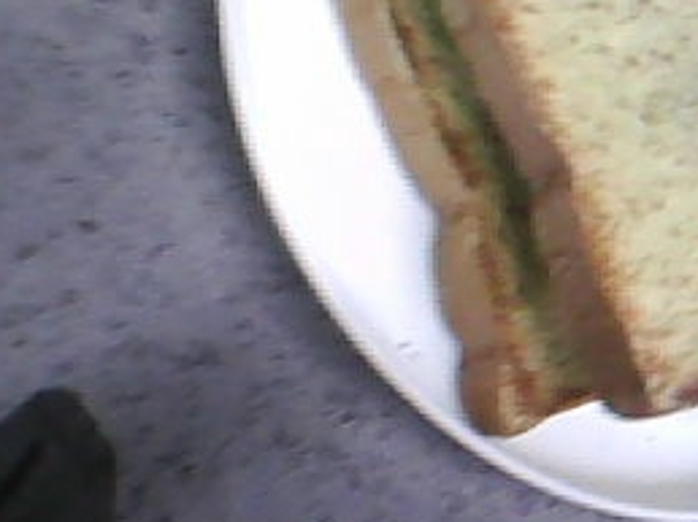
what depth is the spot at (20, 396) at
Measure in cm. From the viewpoint of this photo, the spot at (20, 396) is 22 cm away.
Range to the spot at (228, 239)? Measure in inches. The distance from the camera to the spot at (228, 239) is 9 in.
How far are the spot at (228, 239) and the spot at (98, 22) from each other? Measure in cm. The segment joining the spot at (228, 239) and the spot at (98, 22) has a length of 4 cm.
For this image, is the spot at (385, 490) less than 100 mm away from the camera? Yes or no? No.
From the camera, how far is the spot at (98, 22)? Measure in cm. From the viewpoint of this photo, the spot at (98, 22) is 24 cm away.
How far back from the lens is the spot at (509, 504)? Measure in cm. Measured from the camera, the spot at (509, 504) is 25 cm away.
